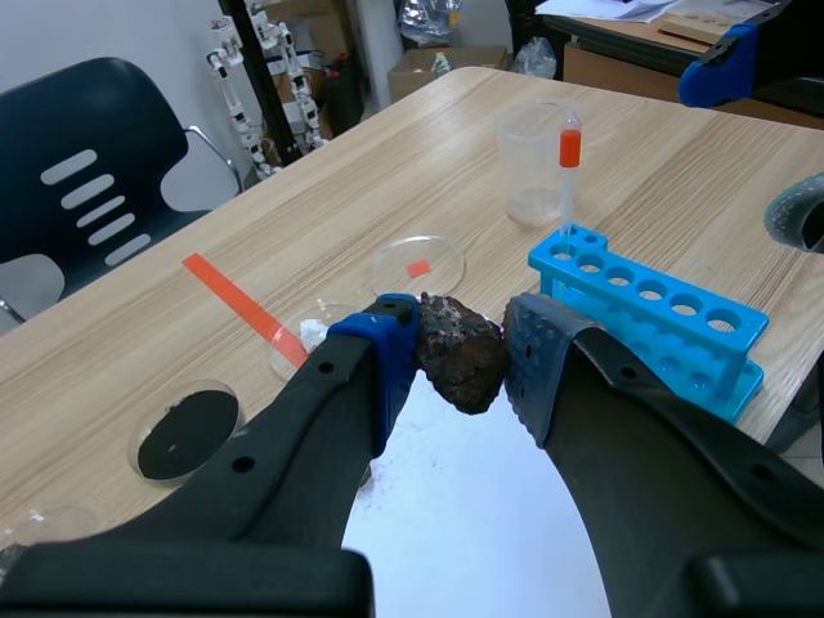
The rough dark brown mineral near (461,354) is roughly 2.6 centimeters across.
